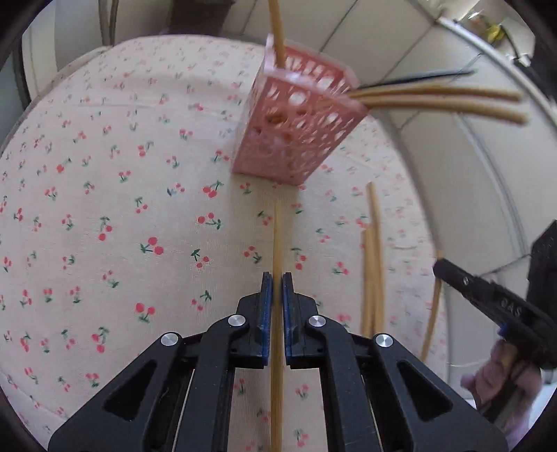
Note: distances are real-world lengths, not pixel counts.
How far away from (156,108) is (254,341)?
22.7cm

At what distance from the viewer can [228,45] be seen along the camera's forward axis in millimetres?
268

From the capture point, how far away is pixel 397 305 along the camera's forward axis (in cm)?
19.2

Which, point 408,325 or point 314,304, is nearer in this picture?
point 314,304

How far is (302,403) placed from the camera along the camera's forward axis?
12.1 cm

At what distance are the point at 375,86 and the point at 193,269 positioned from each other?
0.173m

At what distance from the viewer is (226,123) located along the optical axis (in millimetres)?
197

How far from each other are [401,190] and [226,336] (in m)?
0.309

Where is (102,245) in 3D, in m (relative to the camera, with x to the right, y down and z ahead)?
(-0.122, 0.013, 0.112)

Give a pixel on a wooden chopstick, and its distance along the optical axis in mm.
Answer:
[277,240], 144 mm

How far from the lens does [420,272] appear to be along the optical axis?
229mm

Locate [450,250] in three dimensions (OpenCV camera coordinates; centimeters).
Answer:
(60.2, 8.3, 57.2)

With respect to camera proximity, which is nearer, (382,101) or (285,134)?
(382,101)

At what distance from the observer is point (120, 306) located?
0.340ft

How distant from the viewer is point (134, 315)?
0.105m

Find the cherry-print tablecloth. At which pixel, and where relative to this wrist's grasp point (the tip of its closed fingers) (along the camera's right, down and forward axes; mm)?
[122, 209], offset (-114, -48, -3)

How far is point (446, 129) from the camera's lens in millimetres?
586

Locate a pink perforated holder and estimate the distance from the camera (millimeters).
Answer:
(296, 129), 133 millimeters

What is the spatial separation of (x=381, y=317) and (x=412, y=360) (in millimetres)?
139

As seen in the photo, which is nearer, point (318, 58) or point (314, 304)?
point (314, 304)
